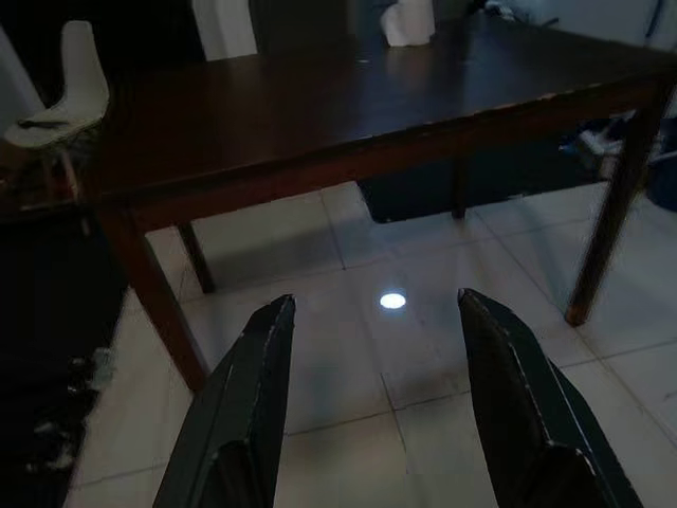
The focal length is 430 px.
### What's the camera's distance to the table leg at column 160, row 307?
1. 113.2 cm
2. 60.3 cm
2. 60.3 cm

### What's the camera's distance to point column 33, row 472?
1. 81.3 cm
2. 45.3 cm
1. 81.3 cm

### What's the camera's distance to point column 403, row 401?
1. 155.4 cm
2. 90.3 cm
2. 90.3 cm

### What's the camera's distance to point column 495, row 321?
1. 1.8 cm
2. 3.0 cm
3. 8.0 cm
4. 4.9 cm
3. 8.0 cm

